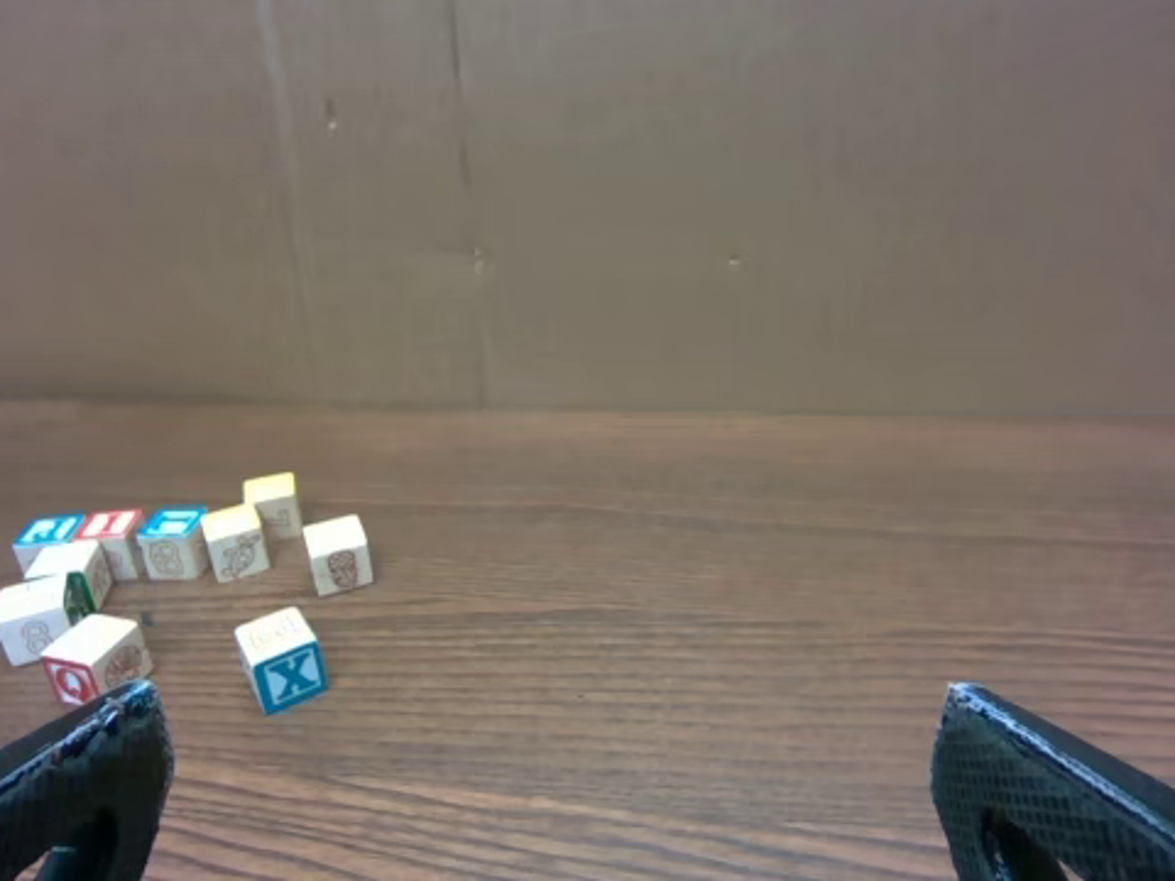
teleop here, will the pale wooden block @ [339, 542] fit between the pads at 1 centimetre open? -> No.
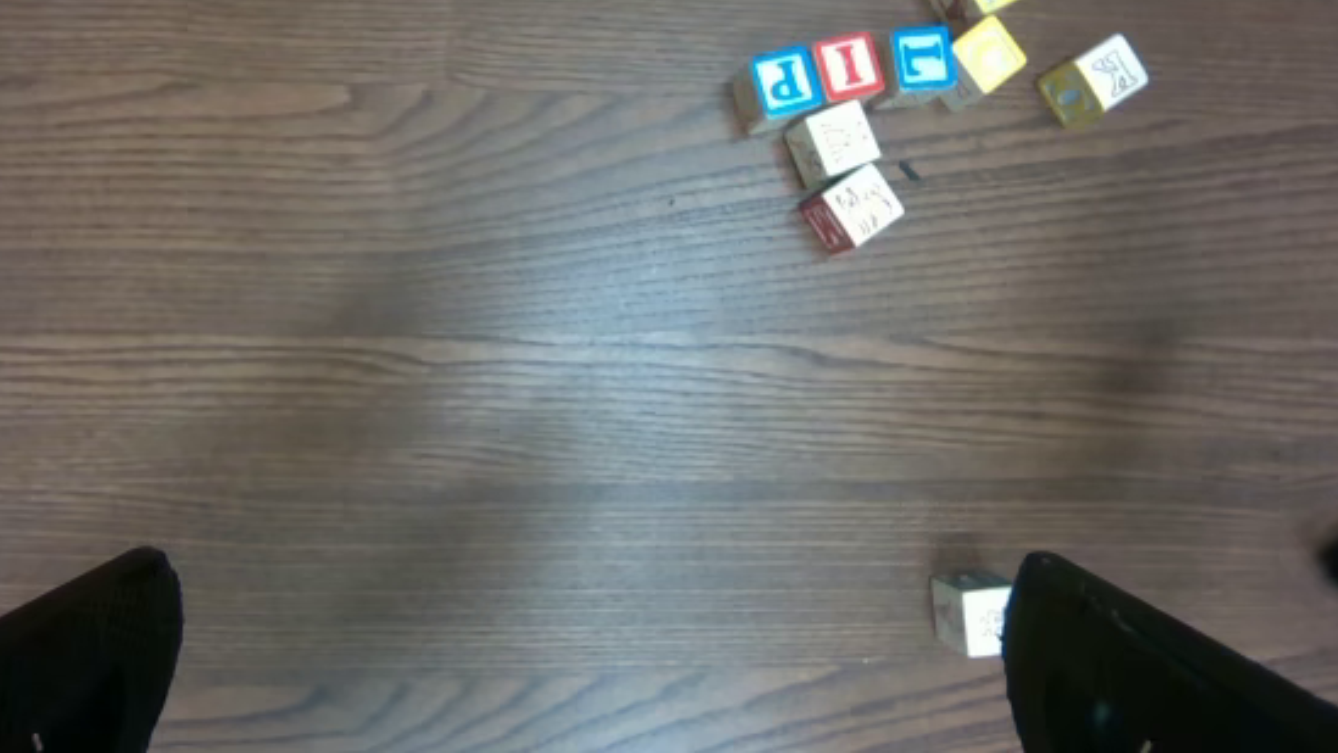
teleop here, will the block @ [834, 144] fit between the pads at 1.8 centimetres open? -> No.
